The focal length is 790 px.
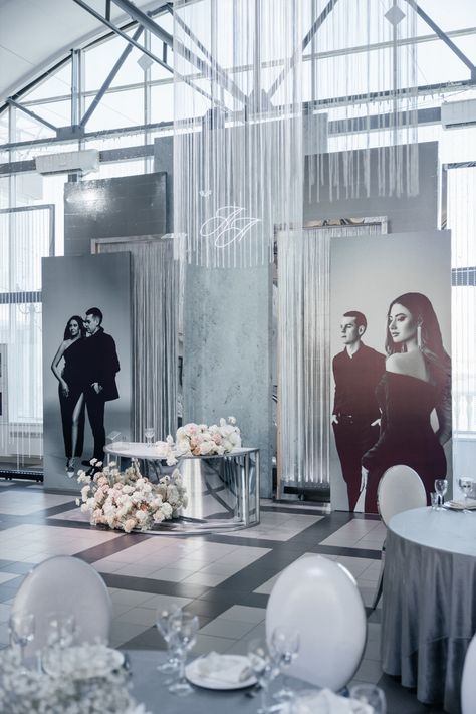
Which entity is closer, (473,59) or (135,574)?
(135,574)

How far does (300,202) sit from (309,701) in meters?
3.02

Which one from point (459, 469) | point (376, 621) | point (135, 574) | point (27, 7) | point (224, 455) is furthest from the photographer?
point (27, 7)

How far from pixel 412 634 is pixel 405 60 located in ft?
9.22

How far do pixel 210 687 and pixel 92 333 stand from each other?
7511 millimetres

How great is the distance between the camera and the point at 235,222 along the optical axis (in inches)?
189

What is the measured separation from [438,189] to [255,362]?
8.90 ft

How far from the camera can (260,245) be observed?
456 cm

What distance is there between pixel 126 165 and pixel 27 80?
7.55 ft

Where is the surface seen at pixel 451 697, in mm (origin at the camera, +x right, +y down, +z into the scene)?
(917, 1463, 3387)

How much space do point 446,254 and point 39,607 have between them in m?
6.00

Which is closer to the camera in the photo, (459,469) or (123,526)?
(123,526)

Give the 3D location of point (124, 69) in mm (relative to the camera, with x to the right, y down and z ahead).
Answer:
(-1593, -4014, 11016)

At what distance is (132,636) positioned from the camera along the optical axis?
14.6ft

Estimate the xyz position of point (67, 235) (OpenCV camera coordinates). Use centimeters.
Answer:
(-218, -156, 1010)

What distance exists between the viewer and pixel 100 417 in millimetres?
9234

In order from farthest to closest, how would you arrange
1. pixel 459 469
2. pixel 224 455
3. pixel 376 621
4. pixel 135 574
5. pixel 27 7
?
pixel 27 7
pixel 459 469
pixel 224 455
pixel 135 574
pixel 376 621

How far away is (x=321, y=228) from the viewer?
866cm

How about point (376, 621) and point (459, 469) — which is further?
point (459, 469)

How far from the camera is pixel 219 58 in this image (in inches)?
180

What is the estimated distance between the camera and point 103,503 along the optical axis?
24.0 feet

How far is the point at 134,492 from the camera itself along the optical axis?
7086mm

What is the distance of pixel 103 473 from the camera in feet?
24.7
